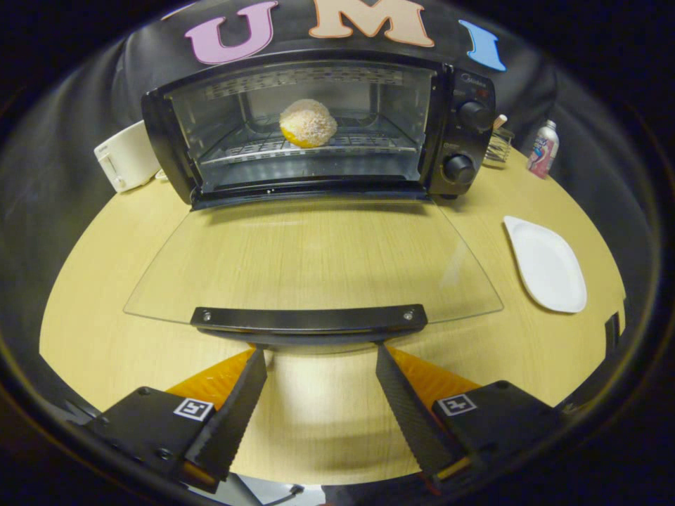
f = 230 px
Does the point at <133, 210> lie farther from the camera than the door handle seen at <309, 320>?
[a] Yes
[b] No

[a] Yes

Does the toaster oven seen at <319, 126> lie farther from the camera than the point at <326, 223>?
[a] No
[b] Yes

[a] No

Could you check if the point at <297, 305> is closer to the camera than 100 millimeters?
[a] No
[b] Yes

[a] No

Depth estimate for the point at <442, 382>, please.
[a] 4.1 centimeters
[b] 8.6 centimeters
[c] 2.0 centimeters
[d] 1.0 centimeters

[b] 8.6 centimeters

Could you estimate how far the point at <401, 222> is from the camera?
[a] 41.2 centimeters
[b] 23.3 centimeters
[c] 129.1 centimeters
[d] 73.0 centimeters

[b] 23.3 centimeters

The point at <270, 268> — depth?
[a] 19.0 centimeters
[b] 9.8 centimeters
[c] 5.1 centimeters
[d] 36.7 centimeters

[a] 19.0 centimeters

